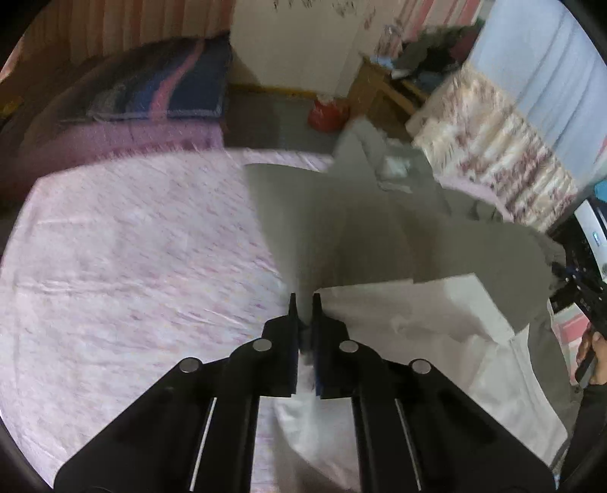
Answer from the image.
<question>Is point (161, 371) nearer the camera than point (163, 85), or is it the reverse?</question>
<answer>Point (161, 371)</answer>
<question>Next, the distance between point (161, 371) and point (207, 255). Report lengths in cm.</question>
<answer>Approx. 11.4 cm</answer>
<question>Tell me the distance between point (381, 141) and point (429, 66). Report lengths in cm.</question>
<answer>Approx. 138.1 cm</answer>
<question>Tell me how far into the scene point (381, 141) sits, measured from the camera. Report lengths in cm.</question>
<answer>Approx. 26.3 cm</answer>
